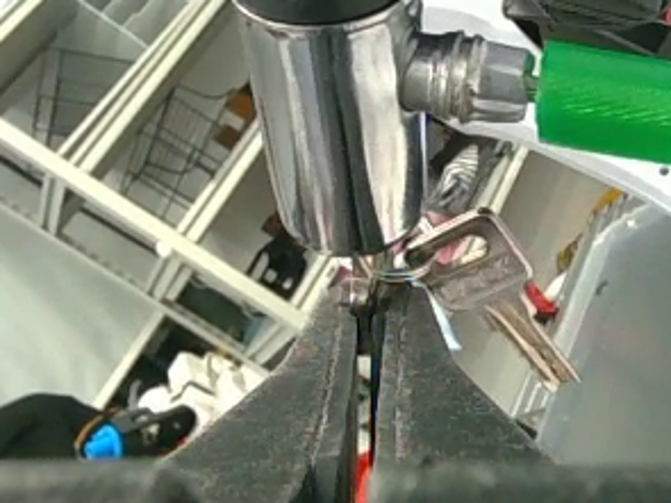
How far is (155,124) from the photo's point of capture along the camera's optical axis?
233.7 cm

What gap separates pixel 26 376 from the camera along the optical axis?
2359mm

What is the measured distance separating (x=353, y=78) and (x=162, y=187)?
229.0 centimetres

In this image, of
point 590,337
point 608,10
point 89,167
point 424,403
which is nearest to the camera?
point 424,403

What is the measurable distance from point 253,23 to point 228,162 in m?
2.14

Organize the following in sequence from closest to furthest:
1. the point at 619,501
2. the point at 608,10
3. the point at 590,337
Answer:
the point at 619,501
the point at 608,10
the point at 590,337

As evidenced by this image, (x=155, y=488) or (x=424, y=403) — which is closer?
(x=155, y=488)

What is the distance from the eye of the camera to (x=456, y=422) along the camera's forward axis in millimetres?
88

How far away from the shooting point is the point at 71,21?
90.25 inches

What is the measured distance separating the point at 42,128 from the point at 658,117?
2.33 metres

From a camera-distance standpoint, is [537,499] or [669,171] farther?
[669,171]

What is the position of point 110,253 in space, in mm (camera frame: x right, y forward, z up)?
(-581, 2392, -2)

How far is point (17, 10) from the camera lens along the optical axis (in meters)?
2.10

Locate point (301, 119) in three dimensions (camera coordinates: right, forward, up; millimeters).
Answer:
(-4, 106, 16)

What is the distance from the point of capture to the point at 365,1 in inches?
3.71

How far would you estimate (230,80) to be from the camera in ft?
7.73

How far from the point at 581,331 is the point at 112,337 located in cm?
175.1

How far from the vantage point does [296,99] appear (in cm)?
10.4

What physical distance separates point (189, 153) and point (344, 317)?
226.9 centimetres

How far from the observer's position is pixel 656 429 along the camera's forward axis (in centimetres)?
64.8

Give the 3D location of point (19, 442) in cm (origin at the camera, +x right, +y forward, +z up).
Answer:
(-34.1, 101.8, -20.5)

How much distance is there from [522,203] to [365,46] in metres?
2.31

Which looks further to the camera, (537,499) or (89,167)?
(89,167)
